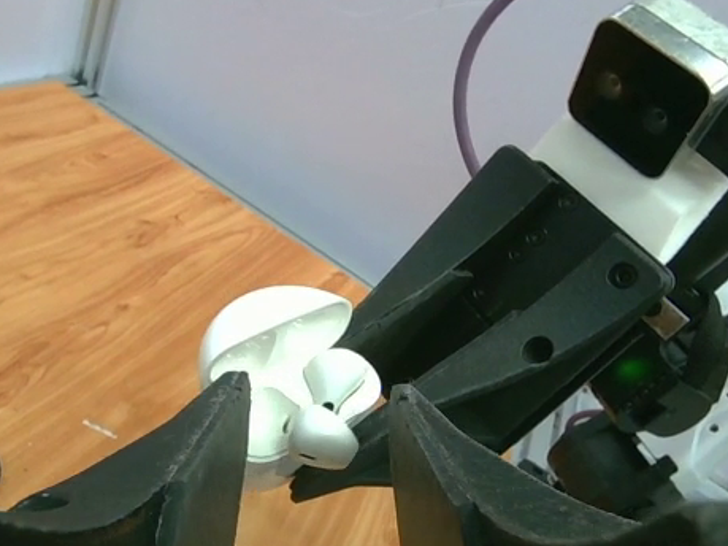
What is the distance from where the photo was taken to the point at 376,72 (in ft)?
2.45

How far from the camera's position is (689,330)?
0.30 m

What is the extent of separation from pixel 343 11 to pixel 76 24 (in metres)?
0.37

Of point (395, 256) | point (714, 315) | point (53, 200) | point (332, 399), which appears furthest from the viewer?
point (395, 256)

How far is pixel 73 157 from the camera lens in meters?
0.67

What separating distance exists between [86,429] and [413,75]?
527 millimetres

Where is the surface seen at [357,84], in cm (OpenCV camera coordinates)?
(-0.9, -22.5, 76.0)

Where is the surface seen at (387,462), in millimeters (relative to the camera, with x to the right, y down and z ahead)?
(7, 55, 177)

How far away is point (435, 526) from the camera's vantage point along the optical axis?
0.08m

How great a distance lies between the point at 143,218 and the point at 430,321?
504mm

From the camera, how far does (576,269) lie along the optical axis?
190 millimetres

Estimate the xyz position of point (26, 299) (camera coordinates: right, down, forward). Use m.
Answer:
(-0.275, 0.021, 0.483)

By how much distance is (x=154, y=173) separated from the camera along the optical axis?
2.375ft

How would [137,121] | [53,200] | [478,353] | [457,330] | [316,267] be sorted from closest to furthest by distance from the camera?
[478,353] → [457,330] → [53,200] → [316,267] → [137,121]

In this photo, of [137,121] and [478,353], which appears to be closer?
[478,353]

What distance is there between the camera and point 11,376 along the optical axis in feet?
1.38

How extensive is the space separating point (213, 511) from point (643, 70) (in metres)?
0.17

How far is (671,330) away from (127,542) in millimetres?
184

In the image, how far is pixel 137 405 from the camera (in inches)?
17.84

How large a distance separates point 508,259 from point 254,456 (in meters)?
0.11

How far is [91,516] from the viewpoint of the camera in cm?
6.2

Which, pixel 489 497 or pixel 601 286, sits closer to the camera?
pixel 489 497

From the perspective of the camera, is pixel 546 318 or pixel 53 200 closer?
pixel 546 318
